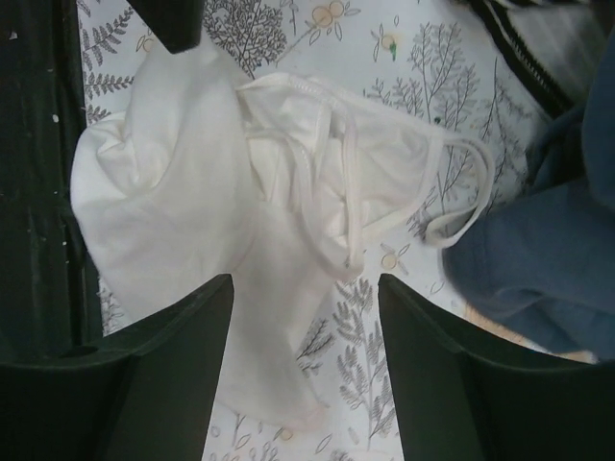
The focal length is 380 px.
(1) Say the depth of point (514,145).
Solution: 23.2 cm.
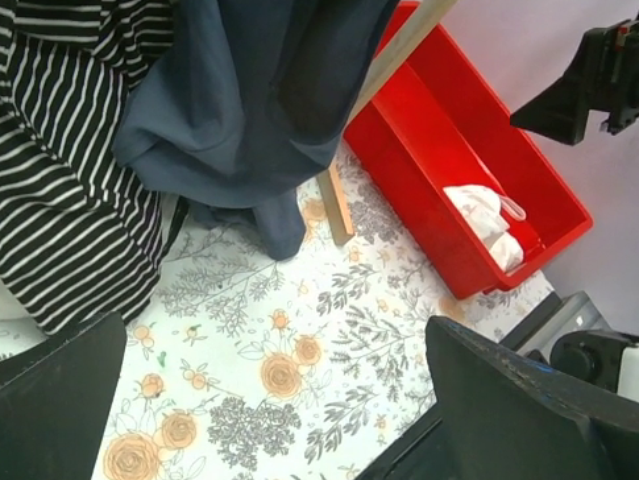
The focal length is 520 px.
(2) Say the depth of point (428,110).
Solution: 84.0 cm.
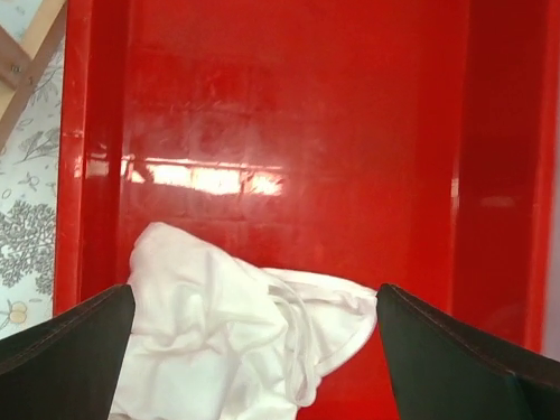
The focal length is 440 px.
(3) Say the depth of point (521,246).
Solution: 29.1 cm.
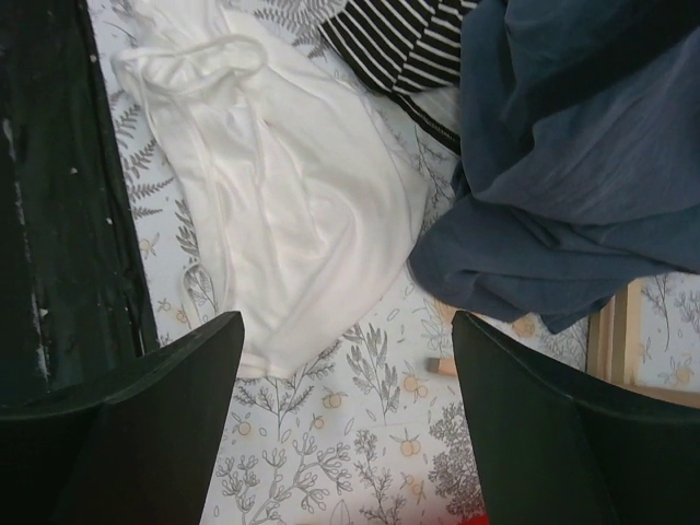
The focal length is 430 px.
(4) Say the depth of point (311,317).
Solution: 32.3 cm.
